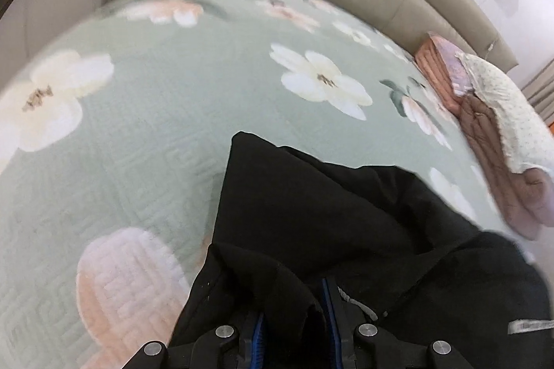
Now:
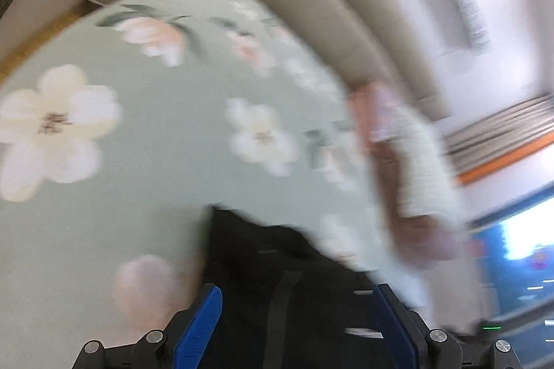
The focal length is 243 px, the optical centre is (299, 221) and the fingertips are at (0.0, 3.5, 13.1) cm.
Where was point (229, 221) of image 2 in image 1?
[272, 159]
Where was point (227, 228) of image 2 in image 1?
[267, 168]
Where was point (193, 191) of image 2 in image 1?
[225, 135]
